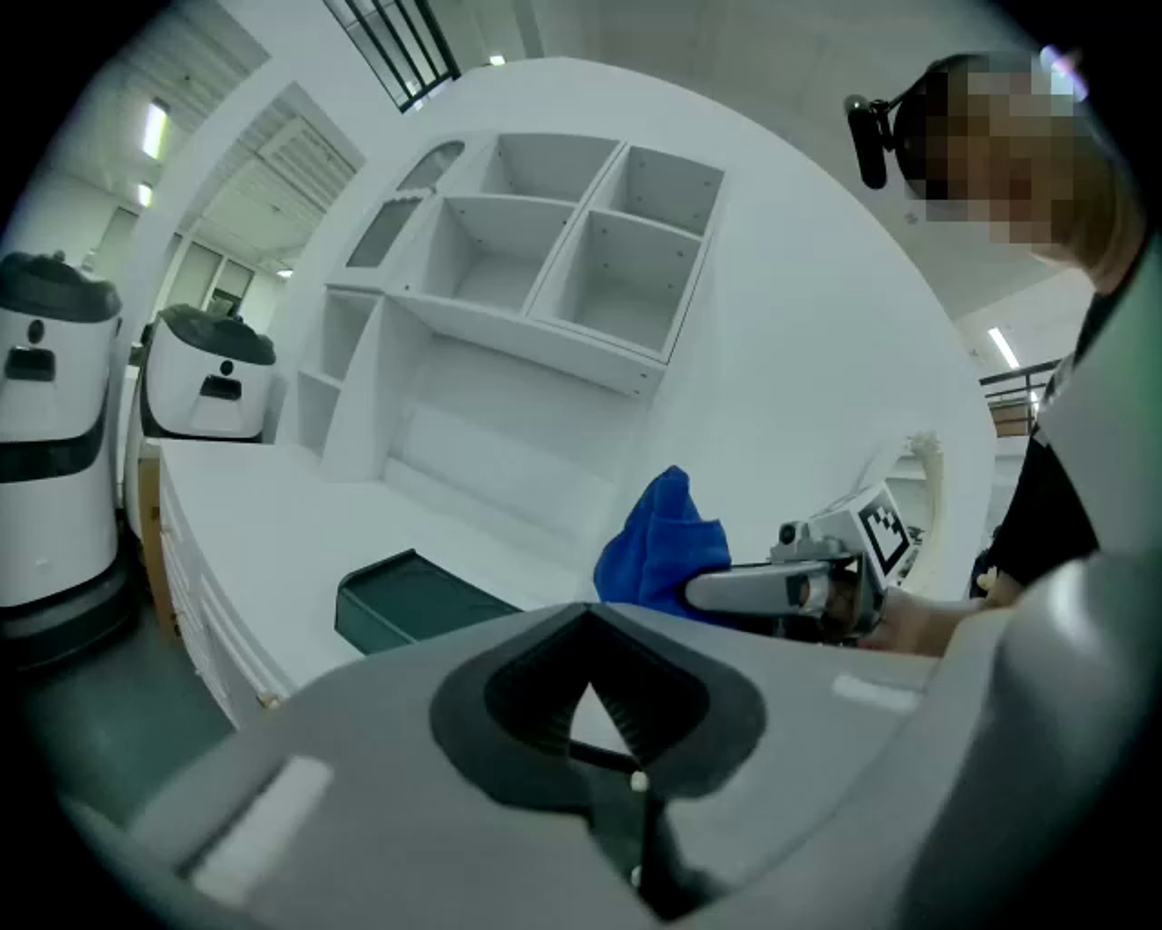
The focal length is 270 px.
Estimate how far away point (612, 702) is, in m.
0.092
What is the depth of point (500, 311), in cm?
49.0
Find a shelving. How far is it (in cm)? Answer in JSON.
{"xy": [482, 249], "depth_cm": 74.3}
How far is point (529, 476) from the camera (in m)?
0.747
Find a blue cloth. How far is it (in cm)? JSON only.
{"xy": [667, 544], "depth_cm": 16.4}
